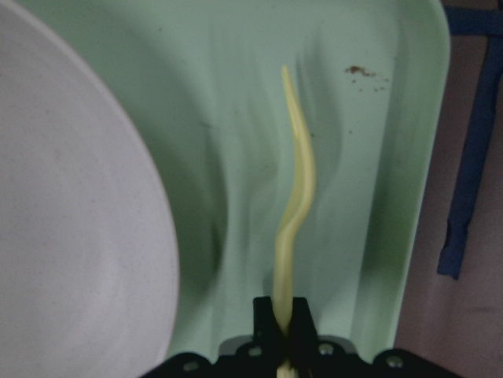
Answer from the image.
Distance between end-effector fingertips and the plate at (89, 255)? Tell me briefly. The Euclidean distance from the gripper fingertips to the plate at (89, 255) is 8.6 cm.
